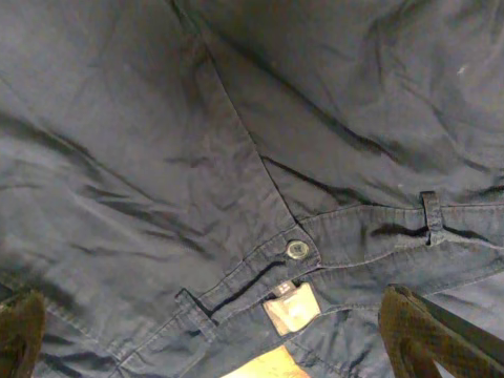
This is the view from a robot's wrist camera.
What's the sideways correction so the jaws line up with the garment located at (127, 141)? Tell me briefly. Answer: Roughly 7.0 cm left.
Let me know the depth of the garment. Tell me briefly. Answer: 28.5 cm.
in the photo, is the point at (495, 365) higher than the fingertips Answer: No.
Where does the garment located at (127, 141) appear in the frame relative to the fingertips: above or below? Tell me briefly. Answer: The garment located at (127, 141) appears above the fingertips in the frame.
